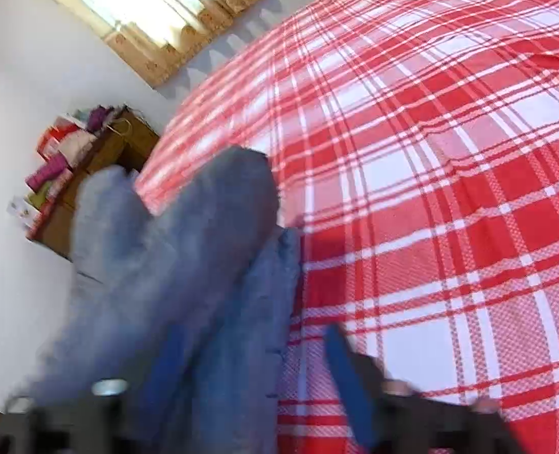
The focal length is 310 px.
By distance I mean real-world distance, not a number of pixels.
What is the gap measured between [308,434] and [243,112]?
562 mm

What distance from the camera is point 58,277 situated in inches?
68.53

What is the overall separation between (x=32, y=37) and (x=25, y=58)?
23.4cm

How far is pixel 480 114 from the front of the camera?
214 mm

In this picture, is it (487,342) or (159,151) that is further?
(159,151)

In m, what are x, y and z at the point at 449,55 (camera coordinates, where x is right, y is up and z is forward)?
(0.202, 0.200, 0.283)

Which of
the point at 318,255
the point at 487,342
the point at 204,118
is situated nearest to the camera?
the point at 487,342

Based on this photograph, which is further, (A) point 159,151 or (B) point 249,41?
(B) point 249,41

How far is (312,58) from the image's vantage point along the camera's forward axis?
0.532 meters

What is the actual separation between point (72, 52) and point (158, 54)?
781 millimetres

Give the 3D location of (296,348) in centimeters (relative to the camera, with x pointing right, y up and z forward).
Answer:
(1.2, -8.2, 20.0)

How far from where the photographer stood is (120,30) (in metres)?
1.675

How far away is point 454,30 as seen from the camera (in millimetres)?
302

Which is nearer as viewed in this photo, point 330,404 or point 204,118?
point 330,404

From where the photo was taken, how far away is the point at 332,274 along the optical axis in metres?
0.223

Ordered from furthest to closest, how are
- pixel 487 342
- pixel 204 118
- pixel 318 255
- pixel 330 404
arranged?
pixel 204 118, pixel 318 255, pixel 330 404, pixel 487 342

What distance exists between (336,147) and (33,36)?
2817mm

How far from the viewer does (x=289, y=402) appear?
175 millimetres

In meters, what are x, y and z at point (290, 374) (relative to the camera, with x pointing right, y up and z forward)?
(0.009, -0.096, 0.189)

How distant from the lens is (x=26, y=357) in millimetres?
1308

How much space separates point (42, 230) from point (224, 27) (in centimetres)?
181.0

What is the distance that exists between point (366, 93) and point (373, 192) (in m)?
0.166
